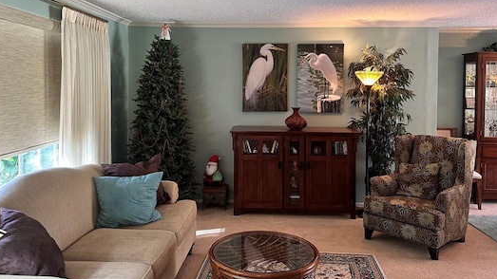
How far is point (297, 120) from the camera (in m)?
4.938
